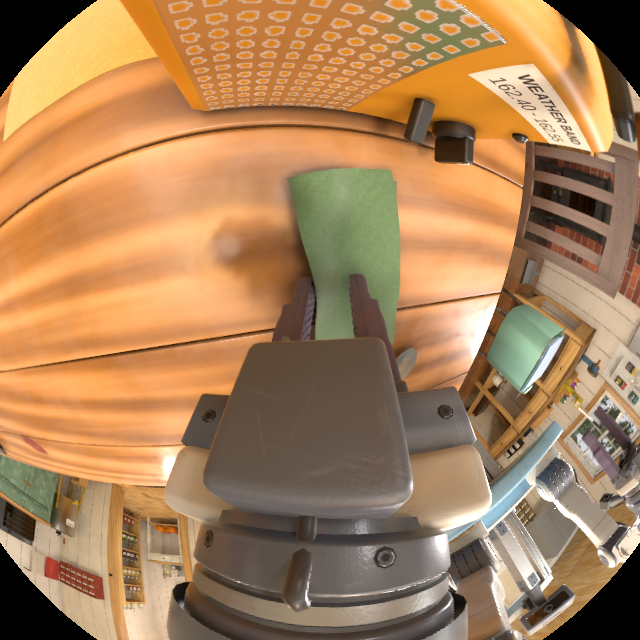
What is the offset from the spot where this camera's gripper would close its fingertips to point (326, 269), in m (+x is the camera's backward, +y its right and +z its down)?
(0.006, -0.004, -0.011)

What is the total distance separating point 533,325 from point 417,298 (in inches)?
36.27

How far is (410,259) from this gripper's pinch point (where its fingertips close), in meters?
0.079

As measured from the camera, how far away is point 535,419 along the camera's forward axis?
1.365m

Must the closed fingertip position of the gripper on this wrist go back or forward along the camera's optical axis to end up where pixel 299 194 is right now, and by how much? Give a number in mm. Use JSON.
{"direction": "back", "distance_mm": 38}

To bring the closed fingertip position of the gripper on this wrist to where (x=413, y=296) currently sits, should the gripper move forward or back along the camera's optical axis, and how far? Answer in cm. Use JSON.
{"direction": "forward", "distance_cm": 4.5}

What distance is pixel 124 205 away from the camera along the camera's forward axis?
0.334 ft

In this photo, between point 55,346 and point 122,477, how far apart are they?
30.0cm

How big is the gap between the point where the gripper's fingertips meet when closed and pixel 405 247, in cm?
7.4

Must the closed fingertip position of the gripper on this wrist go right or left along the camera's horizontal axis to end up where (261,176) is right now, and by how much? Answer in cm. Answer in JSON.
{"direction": "left", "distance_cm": 4.5}

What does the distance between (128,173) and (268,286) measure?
0.131 metres

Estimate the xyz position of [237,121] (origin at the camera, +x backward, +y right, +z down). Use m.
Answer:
(-0.100, -0.050, -0.120)

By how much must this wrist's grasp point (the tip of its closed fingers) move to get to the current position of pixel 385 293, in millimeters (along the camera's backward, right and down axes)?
(-30, 48, 1)

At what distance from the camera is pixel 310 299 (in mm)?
141

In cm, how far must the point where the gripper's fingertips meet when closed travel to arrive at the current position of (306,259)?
2.6

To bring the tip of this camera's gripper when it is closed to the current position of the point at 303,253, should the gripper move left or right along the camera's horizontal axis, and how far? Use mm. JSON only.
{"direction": "left", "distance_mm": 20}

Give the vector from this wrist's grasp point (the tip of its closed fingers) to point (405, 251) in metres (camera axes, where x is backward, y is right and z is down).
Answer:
(-0.017, 0.064, -0.033)

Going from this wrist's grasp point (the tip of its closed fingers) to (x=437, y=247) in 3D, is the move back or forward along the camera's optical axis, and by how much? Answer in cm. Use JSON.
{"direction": "forward", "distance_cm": 2.4}

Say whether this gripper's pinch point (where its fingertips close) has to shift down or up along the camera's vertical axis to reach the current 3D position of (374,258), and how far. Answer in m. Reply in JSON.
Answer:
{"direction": "up", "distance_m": 0.024}

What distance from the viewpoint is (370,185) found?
144mm
